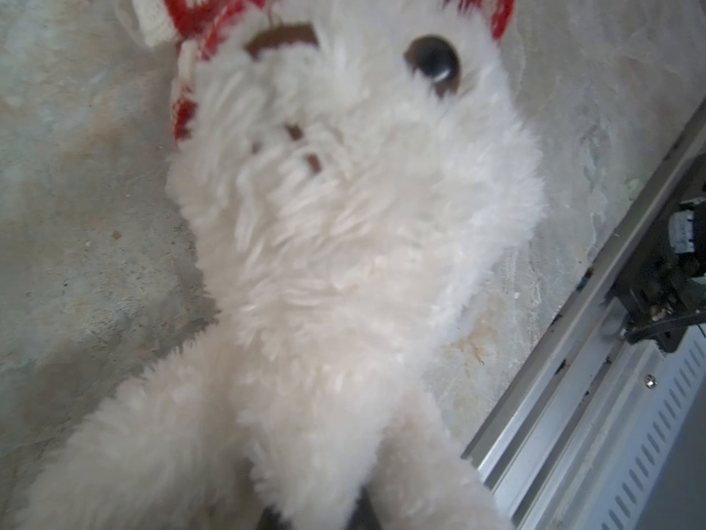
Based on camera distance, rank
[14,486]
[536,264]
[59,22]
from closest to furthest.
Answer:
1. [14,486]
2. [59,22]
3. [536,264]

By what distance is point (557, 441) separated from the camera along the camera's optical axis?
224 mm

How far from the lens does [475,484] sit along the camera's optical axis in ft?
0.246

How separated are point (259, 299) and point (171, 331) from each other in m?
0.100

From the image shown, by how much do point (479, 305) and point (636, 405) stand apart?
0.161 m

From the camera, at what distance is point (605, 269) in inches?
10.69

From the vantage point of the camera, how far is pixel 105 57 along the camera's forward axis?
0.137 meters

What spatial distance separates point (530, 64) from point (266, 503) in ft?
1.085

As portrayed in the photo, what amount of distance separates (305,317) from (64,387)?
130 millimetres

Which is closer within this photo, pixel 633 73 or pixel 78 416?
pixel 78 416

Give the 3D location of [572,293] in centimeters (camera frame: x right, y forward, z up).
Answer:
(17.0, 25.5, -2.2)

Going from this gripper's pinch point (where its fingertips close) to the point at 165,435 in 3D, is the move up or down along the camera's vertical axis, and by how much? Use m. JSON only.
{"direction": "up", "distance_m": 0.018}

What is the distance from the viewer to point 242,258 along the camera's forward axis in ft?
0.195

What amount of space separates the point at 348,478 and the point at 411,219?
54 millimetres

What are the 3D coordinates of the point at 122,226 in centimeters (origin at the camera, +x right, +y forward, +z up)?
(-11.0, 12.9, 1.7)

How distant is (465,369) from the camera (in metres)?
0.201

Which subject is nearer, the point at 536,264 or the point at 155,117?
the point at 155,117

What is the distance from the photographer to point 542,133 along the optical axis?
0.866 ft

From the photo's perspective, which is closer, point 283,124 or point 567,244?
point 283,124

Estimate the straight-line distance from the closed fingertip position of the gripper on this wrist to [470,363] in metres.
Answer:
0.144

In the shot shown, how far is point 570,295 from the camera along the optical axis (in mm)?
253

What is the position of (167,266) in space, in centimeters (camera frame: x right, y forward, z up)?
(-9.1, 13.5, -0.1)

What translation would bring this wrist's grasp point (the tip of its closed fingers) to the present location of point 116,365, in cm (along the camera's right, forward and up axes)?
(-9.5, 3.0, 1.4)

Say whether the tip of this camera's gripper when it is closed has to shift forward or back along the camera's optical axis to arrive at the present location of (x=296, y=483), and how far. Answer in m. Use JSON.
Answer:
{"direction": "back", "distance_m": 0.033}

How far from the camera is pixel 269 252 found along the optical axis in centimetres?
5.9

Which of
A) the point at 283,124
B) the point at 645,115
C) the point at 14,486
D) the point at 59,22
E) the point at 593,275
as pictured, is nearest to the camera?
the point at 283,124

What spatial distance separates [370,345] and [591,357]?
0.261 meters
